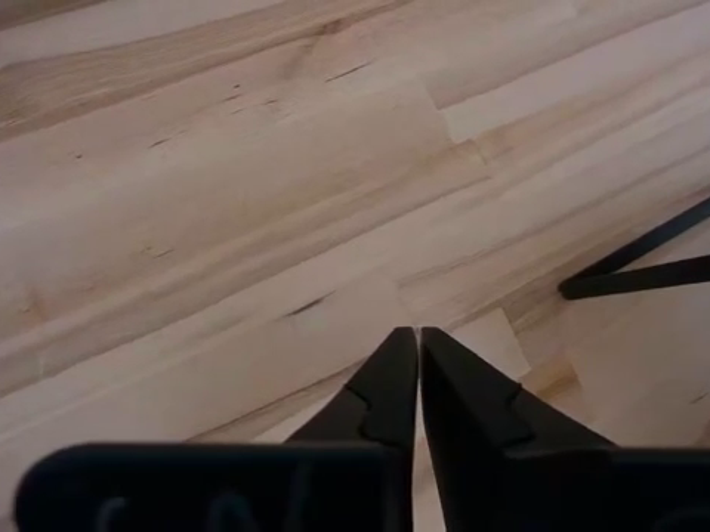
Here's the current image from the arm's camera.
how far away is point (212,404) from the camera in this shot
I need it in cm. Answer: Roughly 23.6 cm.
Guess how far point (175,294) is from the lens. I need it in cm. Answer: It's 23.8 cm away.
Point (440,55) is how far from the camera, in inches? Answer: Somewhere near 11.1 in.
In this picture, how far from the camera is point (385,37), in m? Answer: It's roughly 0.277 m from the lens.
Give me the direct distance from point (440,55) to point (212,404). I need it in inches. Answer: roughly 9.1 in
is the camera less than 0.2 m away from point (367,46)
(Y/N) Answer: N.
